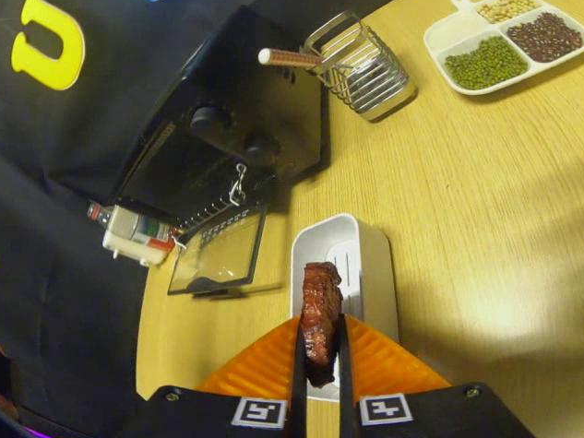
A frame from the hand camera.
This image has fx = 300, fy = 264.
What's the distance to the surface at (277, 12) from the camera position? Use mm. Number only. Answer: 394
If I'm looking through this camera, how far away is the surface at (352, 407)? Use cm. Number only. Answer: 7.1
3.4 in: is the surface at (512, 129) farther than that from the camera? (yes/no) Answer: yes
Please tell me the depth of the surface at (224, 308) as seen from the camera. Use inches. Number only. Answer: 15.7
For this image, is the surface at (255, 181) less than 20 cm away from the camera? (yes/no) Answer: no
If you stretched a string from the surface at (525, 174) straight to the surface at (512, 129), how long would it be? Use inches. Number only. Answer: 1.7
